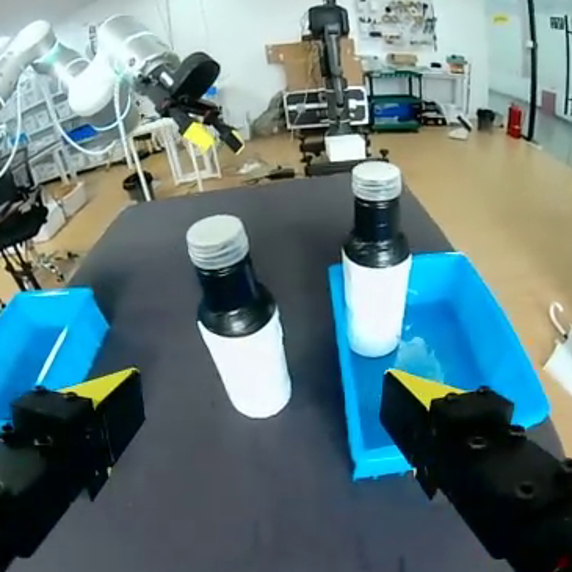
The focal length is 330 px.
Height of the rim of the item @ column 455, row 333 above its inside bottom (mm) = 68
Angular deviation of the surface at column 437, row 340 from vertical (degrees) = 88
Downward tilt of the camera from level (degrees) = 40
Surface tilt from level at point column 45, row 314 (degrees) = 83
